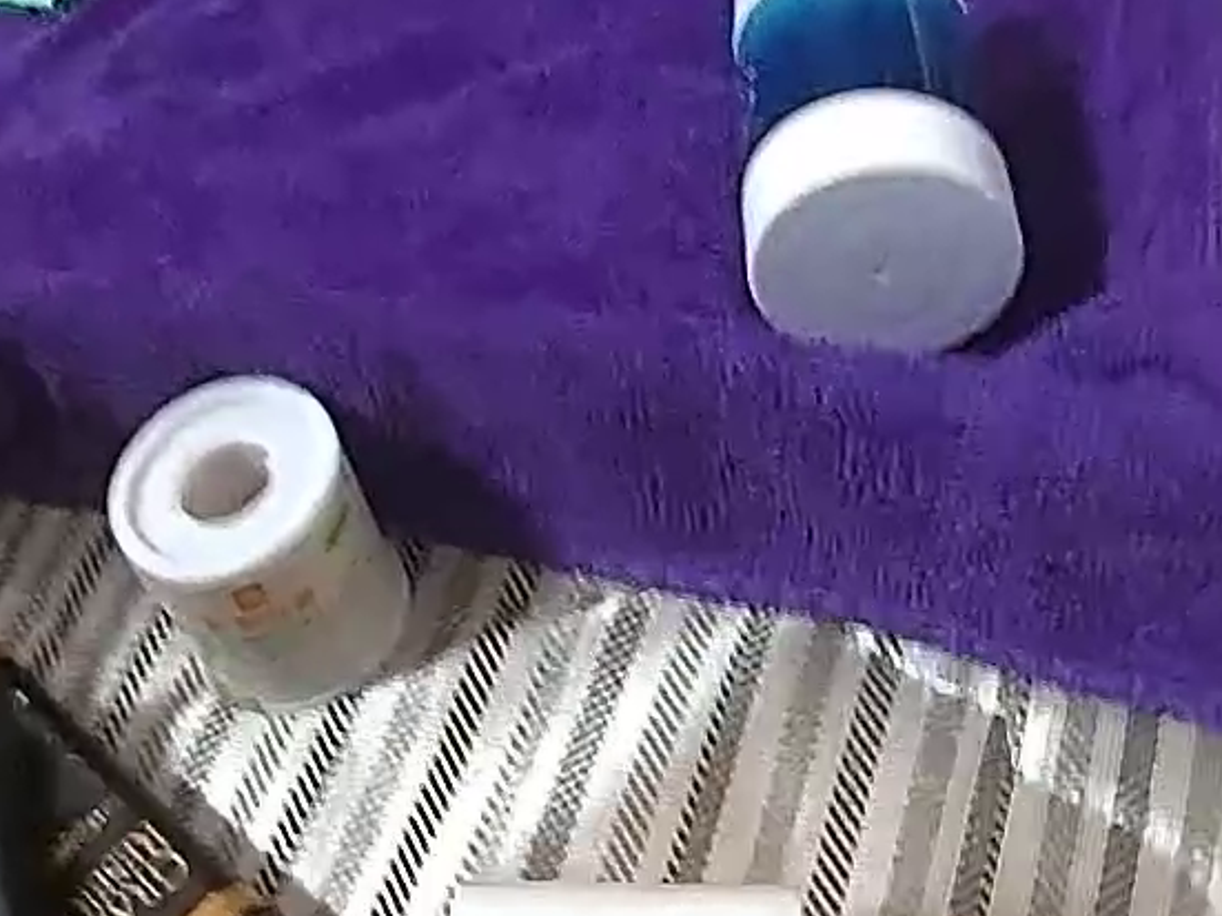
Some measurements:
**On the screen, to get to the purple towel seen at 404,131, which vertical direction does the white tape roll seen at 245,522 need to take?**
Up.

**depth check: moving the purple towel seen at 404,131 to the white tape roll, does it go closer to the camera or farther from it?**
Closer.

